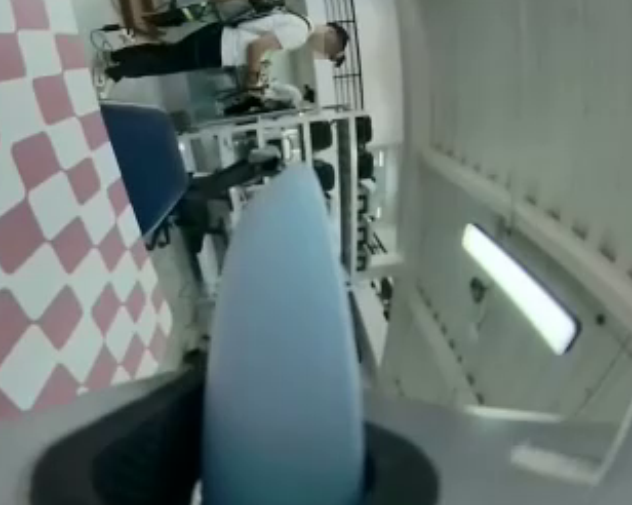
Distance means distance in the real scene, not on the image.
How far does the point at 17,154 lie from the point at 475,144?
3549 millimetres

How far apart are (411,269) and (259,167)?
3146 mm

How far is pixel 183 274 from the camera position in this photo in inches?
124.63

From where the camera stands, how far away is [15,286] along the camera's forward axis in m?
0.266

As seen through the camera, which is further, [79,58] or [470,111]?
[470,111]

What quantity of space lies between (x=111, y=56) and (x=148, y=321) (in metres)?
2.107

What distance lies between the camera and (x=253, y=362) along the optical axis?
0.082 m

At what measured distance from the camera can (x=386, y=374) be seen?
5387 mm

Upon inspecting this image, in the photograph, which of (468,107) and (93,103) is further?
(468,107)

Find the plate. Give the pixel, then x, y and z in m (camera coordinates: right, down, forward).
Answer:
(282, 417), at (-0.007, 0.042, 0.076)

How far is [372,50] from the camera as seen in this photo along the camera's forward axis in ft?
15.611

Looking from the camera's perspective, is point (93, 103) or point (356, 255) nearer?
point (93, 103)

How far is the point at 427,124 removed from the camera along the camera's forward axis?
374.2cm

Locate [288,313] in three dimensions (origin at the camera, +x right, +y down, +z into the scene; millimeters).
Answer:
(-7, 17, 87)

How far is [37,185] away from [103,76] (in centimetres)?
212.6

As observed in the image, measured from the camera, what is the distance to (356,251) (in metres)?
3.969

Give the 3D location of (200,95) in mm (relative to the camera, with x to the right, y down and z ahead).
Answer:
(-1433, -2088, 3574)

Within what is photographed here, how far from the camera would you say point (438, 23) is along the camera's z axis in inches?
114.77
